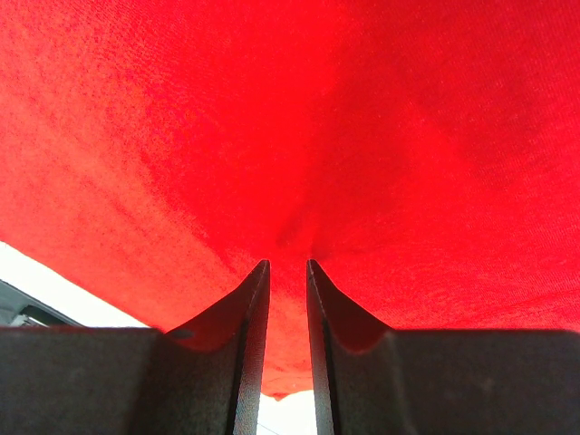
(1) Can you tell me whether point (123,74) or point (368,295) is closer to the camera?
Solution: Point (123,74).
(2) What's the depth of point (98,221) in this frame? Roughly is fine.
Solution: Around 18 centimeters.
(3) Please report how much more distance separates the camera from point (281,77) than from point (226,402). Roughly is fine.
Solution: Around 4 centimeters.
